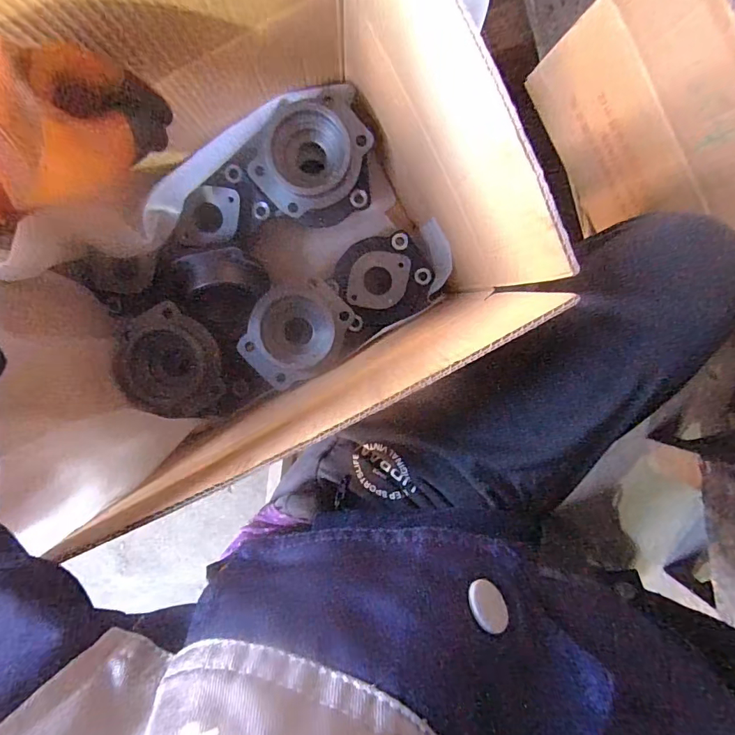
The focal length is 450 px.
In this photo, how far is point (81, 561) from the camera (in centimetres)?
64.1

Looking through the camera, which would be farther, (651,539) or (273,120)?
(651,539)

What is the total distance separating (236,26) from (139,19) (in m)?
0.078

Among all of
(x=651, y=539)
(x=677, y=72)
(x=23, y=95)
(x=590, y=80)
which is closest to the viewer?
(x=23, y=95)

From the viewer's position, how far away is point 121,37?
0.289 m

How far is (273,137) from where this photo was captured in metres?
0.463

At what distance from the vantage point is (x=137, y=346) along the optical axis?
1.603 ft

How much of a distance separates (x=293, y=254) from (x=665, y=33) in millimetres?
407

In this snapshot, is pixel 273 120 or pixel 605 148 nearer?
pixel 273 120

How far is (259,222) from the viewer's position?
51.4cm

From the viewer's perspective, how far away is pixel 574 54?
493 millimetres

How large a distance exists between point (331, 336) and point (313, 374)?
50mm

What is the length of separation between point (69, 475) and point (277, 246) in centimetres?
31.3

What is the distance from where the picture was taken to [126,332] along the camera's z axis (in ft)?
1.592

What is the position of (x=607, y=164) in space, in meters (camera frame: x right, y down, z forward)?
(0.286, -0.243, 0.538)

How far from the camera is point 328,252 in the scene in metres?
0.544

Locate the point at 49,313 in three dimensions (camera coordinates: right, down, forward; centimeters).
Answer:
(-31.7, -5.4, 44.9)

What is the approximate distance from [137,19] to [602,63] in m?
0.445

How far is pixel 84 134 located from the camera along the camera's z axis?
241mm

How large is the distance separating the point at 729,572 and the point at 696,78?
70.5 centimetres

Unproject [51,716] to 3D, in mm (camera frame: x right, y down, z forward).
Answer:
(-78, 86, 111)

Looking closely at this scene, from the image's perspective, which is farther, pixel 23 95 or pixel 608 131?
pixel 608 131

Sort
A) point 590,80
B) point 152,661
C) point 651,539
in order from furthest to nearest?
point 651,539 → point 590,80 → point 152,661
